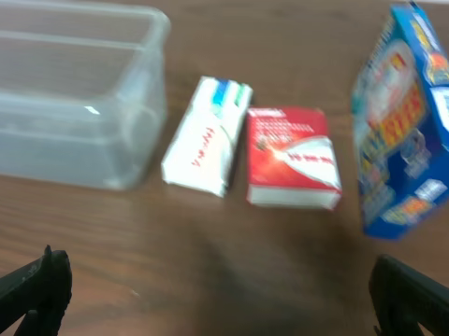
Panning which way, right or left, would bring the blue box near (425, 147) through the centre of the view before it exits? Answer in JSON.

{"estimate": "right"}

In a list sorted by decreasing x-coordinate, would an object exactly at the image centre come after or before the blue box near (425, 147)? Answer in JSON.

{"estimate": "after"}

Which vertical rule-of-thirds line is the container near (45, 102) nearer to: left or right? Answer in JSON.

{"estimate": "left"}

